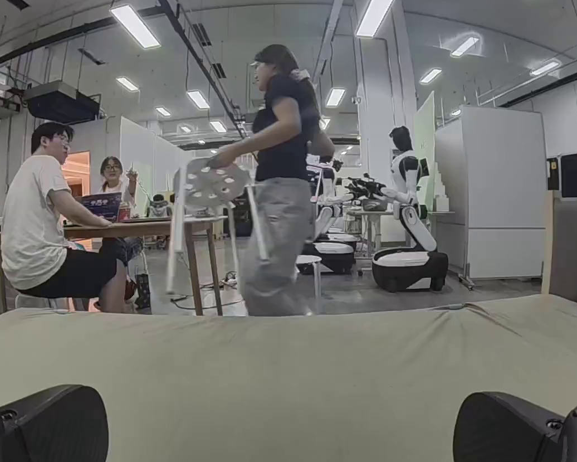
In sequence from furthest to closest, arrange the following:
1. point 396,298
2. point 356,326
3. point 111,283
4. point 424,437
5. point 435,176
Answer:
point 435,176, point 396,298, point 111,283, point 356,326, point 424,437

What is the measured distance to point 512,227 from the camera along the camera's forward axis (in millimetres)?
2640

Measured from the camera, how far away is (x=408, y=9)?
526.0 centimetres

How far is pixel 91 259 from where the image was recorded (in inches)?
53.85

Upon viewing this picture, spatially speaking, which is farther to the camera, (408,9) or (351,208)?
(408,9)

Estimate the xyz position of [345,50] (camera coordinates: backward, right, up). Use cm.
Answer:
(-633.5, 129.1, 406.0)

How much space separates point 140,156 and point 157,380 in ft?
24.10

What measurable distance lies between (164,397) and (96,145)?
714.8 cm

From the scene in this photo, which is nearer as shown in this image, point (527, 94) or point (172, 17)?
point (172, 17)

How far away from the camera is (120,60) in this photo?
21.432 feet

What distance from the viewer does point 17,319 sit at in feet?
2.51

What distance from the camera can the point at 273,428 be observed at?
15.75 inches

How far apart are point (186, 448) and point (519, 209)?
3363 millimetres

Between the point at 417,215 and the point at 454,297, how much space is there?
835 mm

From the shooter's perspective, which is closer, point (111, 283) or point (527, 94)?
point (111, 283)

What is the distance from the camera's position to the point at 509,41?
5.56 meters

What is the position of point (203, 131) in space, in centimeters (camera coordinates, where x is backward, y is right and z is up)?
(-803.2, -227.4, 266.8)

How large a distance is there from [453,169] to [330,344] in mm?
3008

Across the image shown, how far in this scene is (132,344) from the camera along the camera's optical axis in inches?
26.70

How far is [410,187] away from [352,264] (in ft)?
4.15

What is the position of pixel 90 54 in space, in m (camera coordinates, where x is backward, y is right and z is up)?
(-5.997, -4.793, 4.360)

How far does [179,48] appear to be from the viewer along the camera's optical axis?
6261mm

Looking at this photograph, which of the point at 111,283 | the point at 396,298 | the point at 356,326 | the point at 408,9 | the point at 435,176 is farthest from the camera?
the point at 408,9
